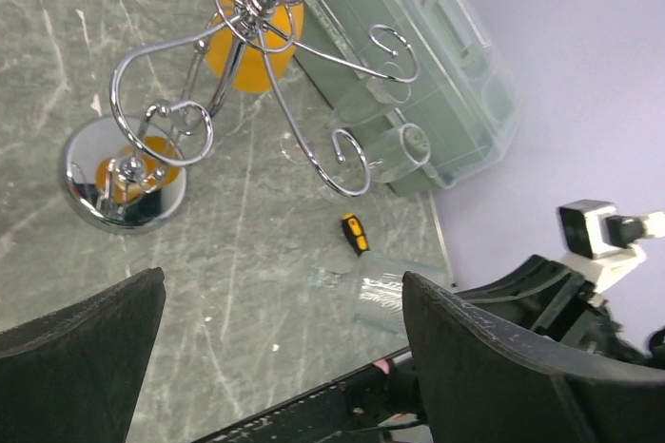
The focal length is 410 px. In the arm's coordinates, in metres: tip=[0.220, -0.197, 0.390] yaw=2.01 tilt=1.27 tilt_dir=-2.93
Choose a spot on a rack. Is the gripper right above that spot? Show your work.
Rack: pixel (127, 195)
Going straight down, the gripper lands at: (84, 330)
Gap right in the image ~ 0.017 m
Gap up in the image ~ 0.154 m
Image right, in the arm's axes = (cos(yaw), sin(yaw)) = (cos(2.01), sin(2.01)) = (-0.425, 0.905)
Image up, in the arm's axes = (-sin(yaw), cos(yaw)) = (-0.905, -0.425)
Move = gap right * image right + gap up * image up = 0.017 * (-0.425, 0.905) + 0.154 * (-0.905, -0.425) = (-0.147, -0.050) m
Target = tip + move = (0.220, -0.197) + (-0.147, -0.050) = (0.073, -0.247) m
Length of the move = sqrt((-0.147)**2 + (-0.050)**2) = 0.155 m
Lined up (within 0.02 m)? 0.155 >= 0.02, so no
